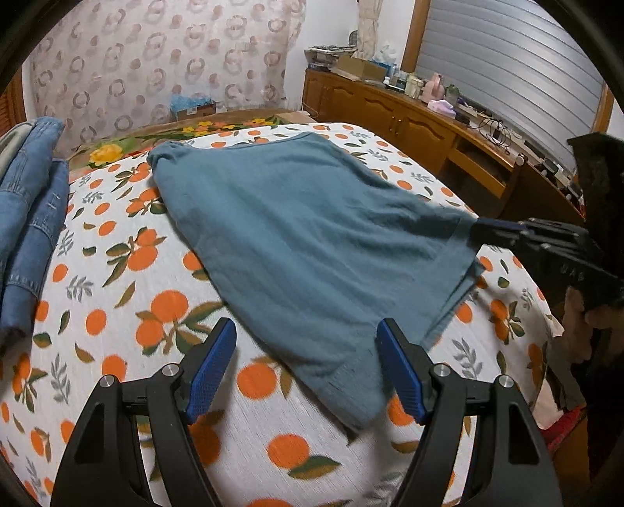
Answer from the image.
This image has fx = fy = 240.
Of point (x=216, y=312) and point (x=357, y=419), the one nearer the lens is point (x=357, y=419).
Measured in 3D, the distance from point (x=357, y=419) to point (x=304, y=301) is 2.9 inches.
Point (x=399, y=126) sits 45.6 inches from the camera.
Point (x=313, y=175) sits 8.9 inches from the camera.
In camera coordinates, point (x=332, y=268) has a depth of 6.2 inches.
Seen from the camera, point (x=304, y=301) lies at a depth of 5.5 inches.
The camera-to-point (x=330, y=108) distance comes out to 62.8 inches.
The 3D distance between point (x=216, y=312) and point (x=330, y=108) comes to 75.8 inches.
